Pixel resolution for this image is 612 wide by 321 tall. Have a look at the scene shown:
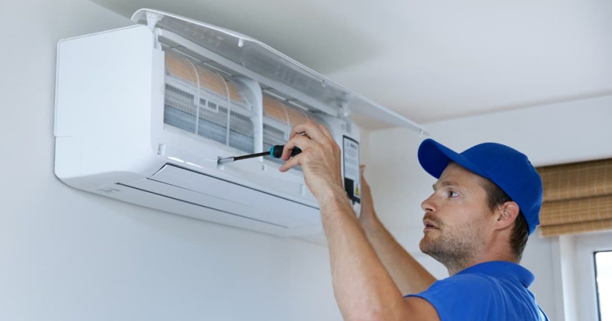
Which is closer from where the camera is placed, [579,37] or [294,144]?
[294,144]

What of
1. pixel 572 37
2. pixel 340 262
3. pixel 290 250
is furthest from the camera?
pixel 290 250

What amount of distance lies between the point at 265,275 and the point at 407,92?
844 mm

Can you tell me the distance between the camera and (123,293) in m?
2.05

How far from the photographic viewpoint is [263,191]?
2105 millimetres

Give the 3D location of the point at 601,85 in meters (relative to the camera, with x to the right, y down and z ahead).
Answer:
(1.04, -0.26, 2.76)

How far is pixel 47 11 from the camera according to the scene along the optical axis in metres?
1.94

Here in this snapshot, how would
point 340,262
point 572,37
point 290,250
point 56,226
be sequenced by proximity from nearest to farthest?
point 340,262, point 56,226, point 572,37, point 290,250

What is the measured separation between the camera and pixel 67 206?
1.91 metres

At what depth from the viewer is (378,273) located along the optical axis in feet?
4.04

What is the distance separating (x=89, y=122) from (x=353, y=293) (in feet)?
2.90

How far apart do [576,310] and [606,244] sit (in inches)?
11.0

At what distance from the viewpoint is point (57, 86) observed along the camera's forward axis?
6.24 ft

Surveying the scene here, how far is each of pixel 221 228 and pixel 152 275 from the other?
0.36m

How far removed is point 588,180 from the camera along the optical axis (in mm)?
2882

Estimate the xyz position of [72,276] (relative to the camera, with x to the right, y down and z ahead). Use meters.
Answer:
(-0.57, 0.28, 1.90)

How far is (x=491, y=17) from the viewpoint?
2202mm

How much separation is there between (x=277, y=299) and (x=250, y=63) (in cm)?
92

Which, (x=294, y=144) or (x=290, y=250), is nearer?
(x=294, y=144)

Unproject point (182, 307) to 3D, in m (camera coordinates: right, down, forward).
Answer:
(-0.36, 0.42, 2.26)

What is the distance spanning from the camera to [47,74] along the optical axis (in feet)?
6.26

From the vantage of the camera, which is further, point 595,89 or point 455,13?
point 595,89

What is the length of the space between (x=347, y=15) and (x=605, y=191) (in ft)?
4.15
